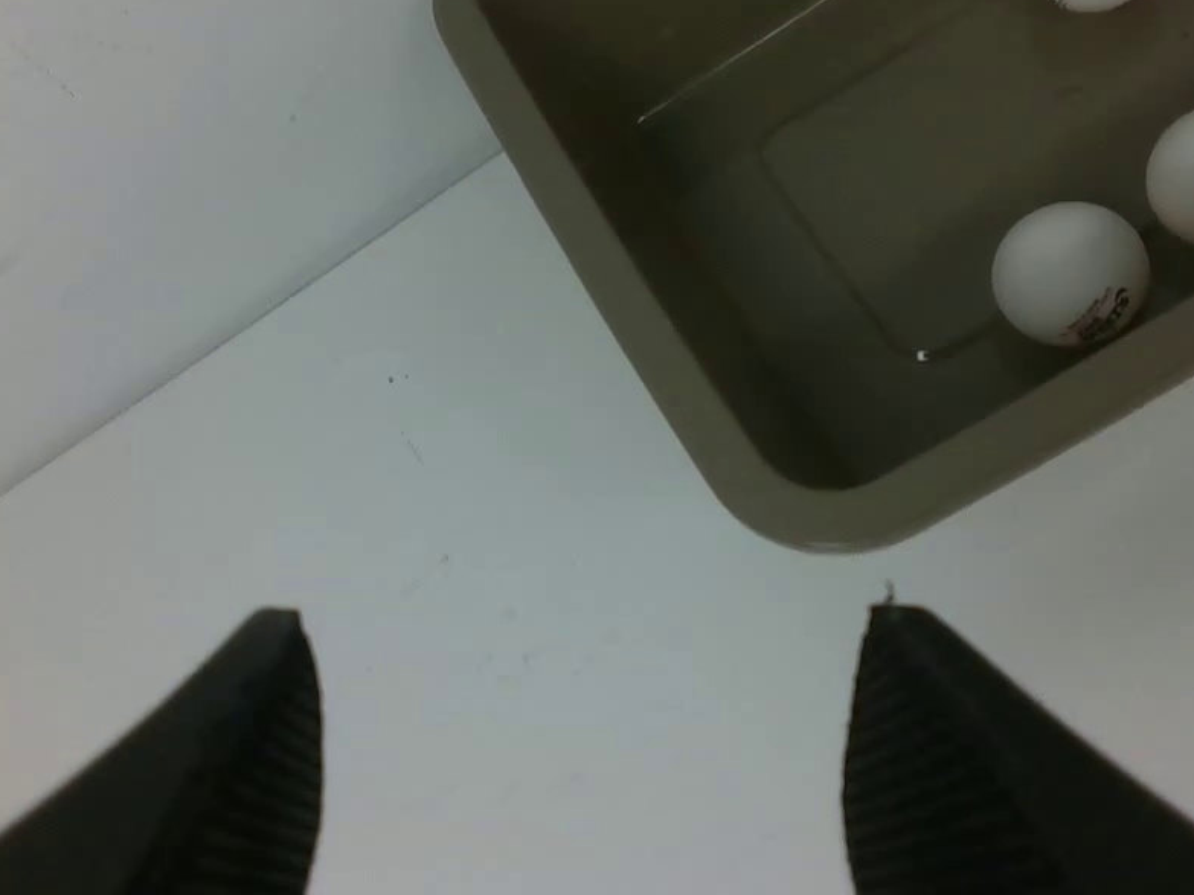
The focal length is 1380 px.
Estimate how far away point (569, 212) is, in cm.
34.0
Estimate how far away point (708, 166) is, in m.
0.45
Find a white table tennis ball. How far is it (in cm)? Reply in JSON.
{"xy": [1071, 259], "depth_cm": 36.8}
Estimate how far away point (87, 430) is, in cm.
48.3
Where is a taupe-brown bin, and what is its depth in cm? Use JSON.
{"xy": [793, 92], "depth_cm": 44.9}
